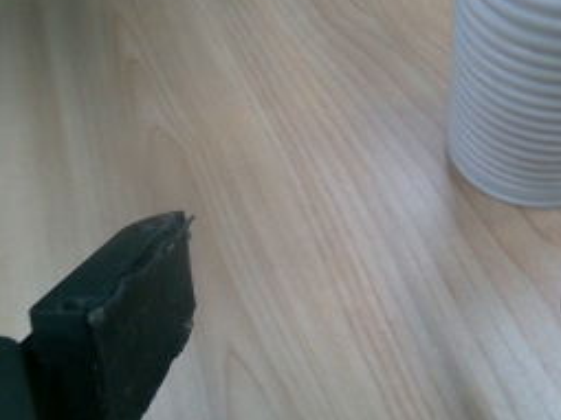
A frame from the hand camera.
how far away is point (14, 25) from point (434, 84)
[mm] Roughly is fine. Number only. 279
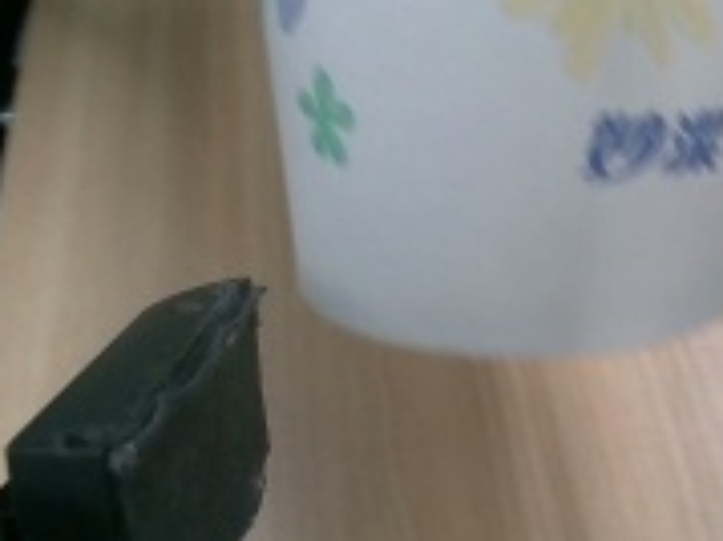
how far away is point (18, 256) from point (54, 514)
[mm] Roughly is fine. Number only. 229
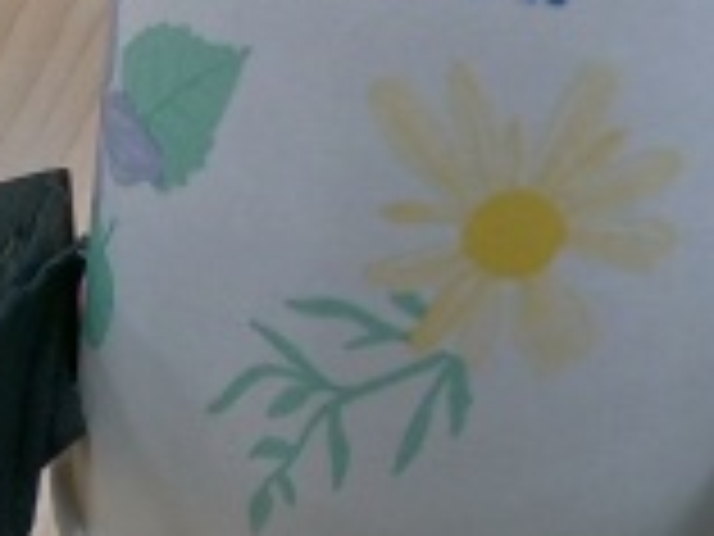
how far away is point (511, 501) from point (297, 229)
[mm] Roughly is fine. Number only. 25
